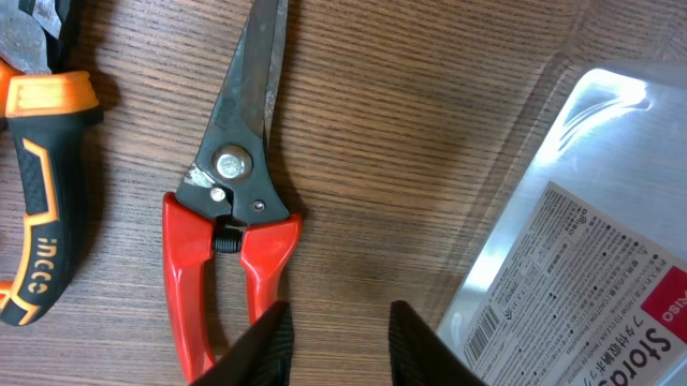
* **camera range to pixel (311, 203):** 15 cm
* **camera range to pixel (493, 210):** 16 cm
* **camera range to pixel (240, 365):** 6 cm
* **camera range to pixel (356, 269):** 16 cm
* **camera range to pixel (397, 173):** 15 cm
* **camera range to pixel (204, 186):** 13 cm
* **distance from camera to pixel (464, 202):** 15 cm
* **pixel (240, 365) → pixel (311, 203) length:** 9 cm
